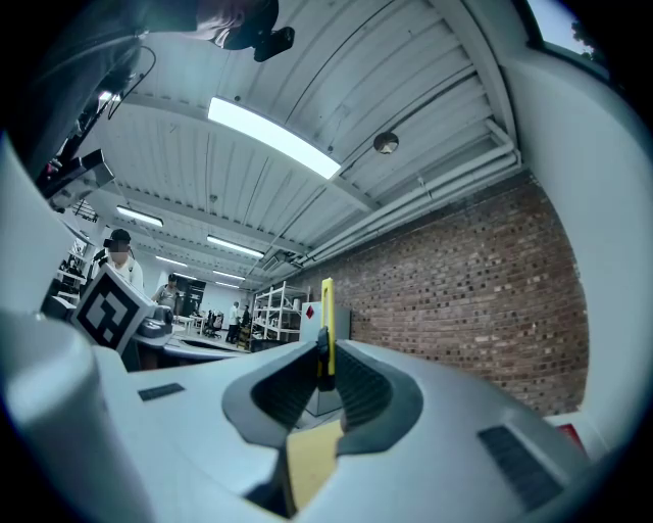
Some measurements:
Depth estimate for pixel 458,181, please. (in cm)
109.8cm

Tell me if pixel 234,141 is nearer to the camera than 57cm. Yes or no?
No

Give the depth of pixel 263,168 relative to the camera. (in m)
1.561m

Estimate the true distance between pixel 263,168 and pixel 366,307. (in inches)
86.3in

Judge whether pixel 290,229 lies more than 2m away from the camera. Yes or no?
Yes

